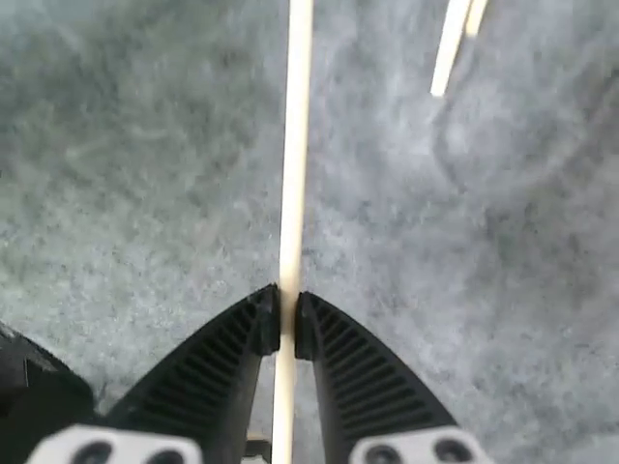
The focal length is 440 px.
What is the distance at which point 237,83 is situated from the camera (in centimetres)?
15.2

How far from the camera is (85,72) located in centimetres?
15.2

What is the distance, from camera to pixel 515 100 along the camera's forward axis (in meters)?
0.154

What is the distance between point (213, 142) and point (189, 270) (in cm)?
5.7

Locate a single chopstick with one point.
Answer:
[296, 145]

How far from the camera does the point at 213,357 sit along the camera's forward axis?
0.324ft

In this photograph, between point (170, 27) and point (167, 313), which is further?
point (167, 313)

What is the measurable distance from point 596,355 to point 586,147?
0.103m

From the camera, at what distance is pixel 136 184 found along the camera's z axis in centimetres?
16.9

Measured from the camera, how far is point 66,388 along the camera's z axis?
0.664 feet

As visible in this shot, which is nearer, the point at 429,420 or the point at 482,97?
the point at 429,420

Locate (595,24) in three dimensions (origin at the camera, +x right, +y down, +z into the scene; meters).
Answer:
(0.095, -0.066, 0.143)

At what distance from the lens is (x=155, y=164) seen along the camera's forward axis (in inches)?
6.52

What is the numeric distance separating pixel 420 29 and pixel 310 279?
10.3 centimetres

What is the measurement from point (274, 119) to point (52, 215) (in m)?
0.097

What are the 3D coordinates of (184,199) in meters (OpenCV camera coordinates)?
(-0.047, -0.011, 0.172)

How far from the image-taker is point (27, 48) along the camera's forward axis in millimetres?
149

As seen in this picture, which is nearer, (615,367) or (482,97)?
(482,97)
